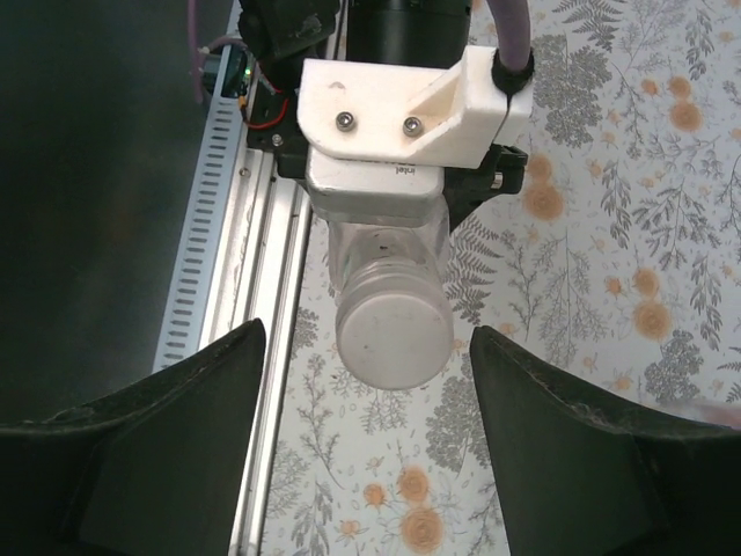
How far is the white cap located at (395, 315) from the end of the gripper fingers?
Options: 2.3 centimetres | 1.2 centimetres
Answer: 1.2 centimetres
